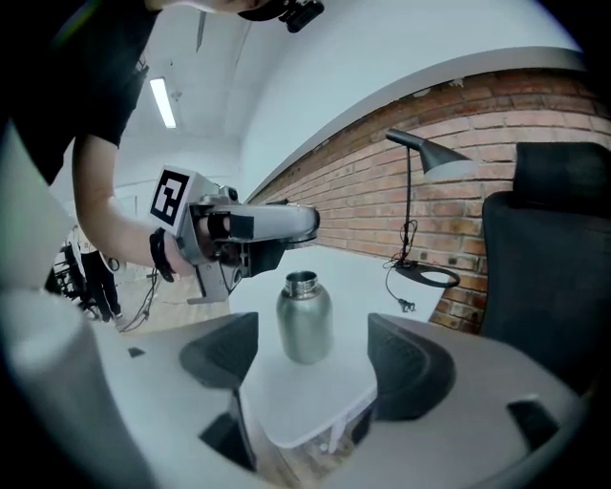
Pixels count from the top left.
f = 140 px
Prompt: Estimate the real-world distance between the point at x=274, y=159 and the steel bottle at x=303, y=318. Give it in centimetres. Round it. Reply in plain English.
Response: From the point at x=274, y=159 to the steel bottle at x=303, y=318 it is 144 cm.

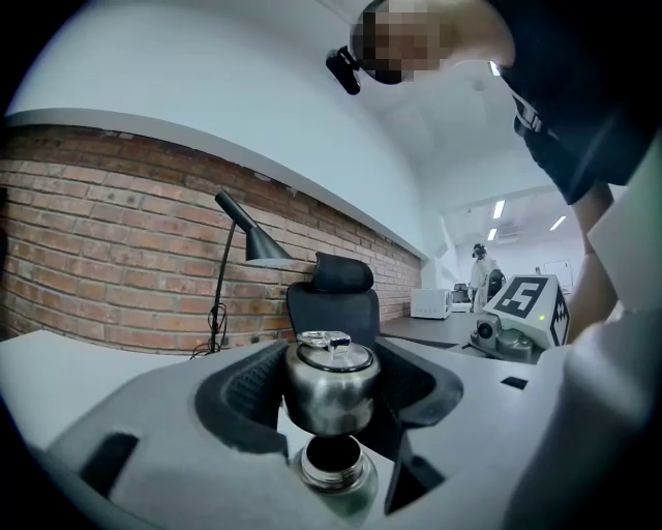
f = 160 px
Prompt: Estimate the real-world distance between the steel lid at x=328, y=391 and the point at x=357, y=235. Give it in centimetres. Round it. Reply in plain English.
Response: From the steel lid at x=328, y=391 to the point at x=357, y=235 it is 99 cm.

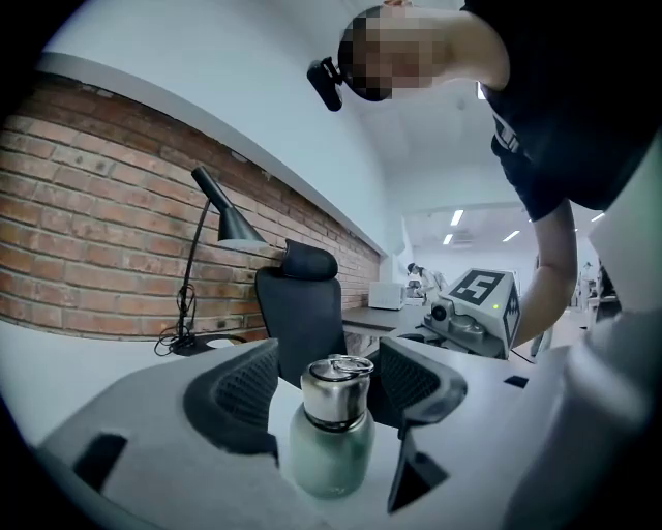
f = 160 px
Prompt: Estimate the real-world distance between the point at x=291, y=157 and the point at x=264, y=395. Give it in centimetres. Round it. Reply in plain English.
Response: From the point at x=291, y=157 to the point at x=264, y=395 it is 77 cm.

